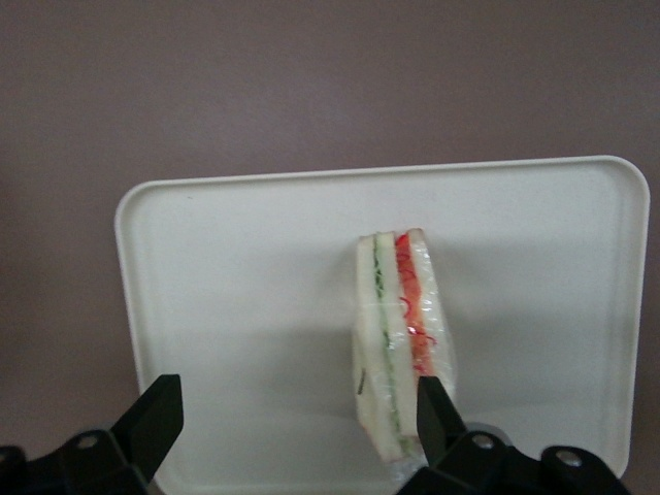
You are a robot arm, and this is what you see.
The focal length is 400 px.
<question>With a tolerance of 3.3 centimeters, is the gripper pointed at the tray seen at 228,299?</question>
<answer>no</answer>
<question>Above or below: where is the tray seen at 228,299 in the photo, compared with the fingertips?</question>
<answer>above</answer>
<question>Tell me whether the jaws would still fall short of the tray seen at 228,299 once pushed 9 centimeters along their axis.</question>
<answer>yes</answer>
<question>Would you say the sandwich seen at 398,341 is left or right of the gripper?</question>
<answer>right</answer>
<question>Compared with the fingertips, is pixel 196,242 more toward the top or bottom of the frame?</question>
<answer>top</answer>
